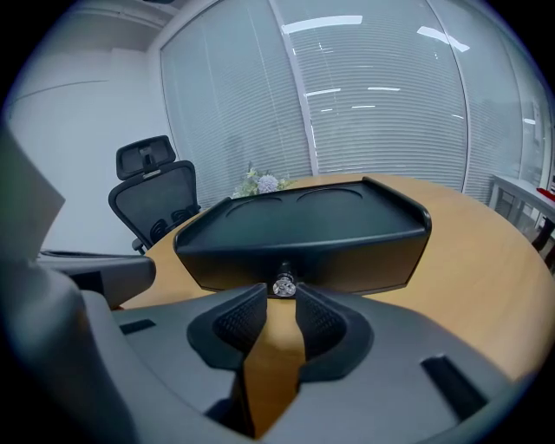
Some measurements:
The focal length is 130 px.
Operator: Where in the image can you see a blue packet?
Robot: no blue packet visible
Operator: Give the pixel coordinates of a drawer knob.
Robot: (284, 286)
